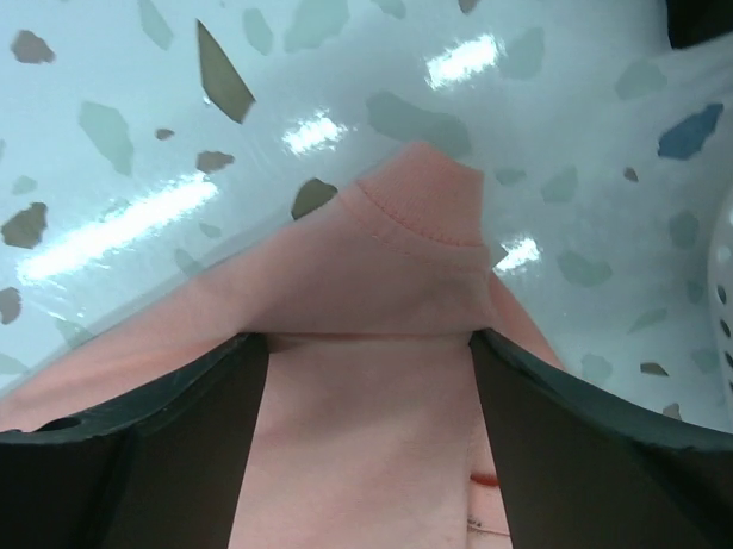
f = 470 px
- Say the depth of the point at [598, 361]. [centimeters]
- Approximately 15.6 cm.
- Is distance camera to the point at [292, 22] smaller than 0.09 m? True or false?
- False
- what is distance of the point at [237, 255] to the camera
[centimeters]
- I'd say 14.8 cm.
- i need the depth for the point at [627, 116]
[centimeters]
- Roughly 13.2 cm from the viewpoint.
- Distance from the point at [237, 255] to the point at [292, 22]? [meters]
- Straight line: 0.069 m.
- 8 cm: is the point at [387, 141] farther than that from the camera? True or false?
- True
